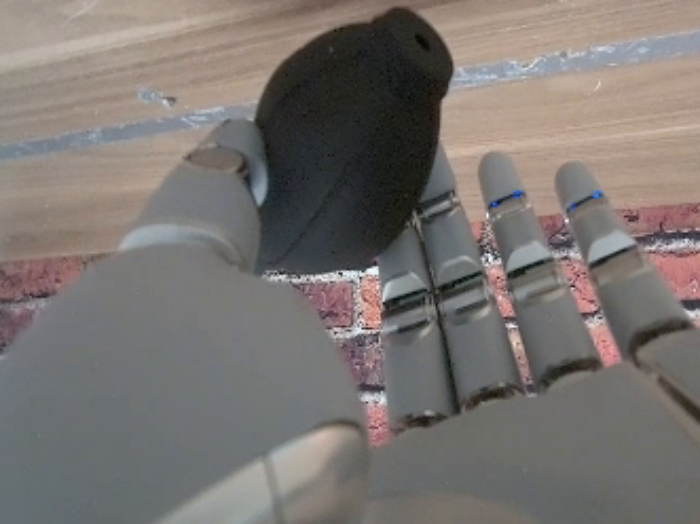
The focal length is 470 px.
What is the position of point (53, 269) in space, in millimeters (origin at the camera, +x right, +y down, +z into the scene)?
(-418, 12, 762)

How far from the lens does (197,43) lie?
27.2cm

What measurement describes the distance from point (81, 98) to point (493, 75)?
10.22 inches

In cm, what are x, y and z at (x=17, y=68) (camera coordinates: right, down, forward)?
(-18.5, -10.1, 30.9)

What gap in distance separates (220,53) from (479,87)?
150mm

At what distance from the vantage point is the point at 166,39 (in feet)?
0.891

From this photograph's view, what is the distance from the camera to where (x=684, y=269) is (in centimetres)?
42.7

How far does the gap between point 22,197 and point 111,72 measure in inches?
10.48

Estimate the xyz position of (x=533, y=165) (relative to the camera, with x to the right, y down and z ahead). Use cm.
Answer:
(15.7, -7.5, 38.0)

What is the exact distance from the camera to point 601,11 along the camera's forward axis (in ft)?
0.724

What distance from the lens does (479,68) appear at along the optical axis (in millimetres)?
269

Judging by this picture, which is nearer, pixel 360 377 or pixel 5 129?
pixel 5 129

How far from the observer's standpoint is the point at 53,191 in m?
0.486

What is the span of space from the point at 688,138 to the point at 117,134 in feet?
1.383

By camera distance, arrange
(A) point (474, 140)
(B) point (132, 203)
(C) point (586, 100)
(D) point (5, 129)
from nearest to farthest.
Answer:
(C) point (586, 100) → (A) point (474, 140) → (D) point (5, 129) → (B) point (132, 203)

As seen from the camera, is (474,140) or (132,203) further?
(132,203)

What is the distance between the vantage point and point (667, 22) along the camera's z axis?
22.2cm

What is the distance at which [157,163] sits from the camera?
1.381ft

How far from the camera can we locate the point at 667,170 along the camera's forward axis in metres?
0.373

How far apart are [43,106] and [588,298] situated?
1.557 ft

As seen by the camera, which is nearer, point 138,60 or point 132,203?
point 138,60

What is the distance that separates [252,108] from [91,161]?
17.2 cm

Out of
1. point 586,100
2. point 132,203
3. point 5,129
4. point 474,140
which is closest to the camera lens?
point 586,100
